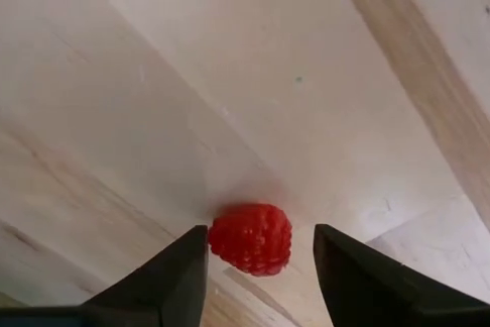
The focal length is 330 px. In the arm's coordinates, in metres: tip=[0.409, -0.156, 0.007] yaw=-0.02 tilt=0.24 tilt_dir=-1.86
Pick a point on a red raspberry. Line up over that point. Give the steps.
Red raspberry: pixel (250, 239)
Where the gripper would land: (265, 238)
Gap right in the image ≈ -0.005 m
Gap up in the image ≈ 0.003 m
Image right, in the arm's axes = (cos(yaw), sin(yaw)) = (cos(-0.02), sin(-0.02)) = (1.000, -0.020)
Image up, in the arm's axes = (-sin(yaw), cos(yaw)) = (0.020, 1.000)
Move = gap right · image right + gap up · image up = -0.005 · (1.000, -0.020) + 0.003 · (0.020, 1.000) = (-0.005, 0.003) m
New position = tip + move = (0.409, -0.156) + (-0.005, 0.003) = (0.404, -0.153) m
Length of the move = √((-0.005)² + 0.003²) = 0.006 m
Already lined up (within 0.02 m)? 0.006 < 0.02, so yes
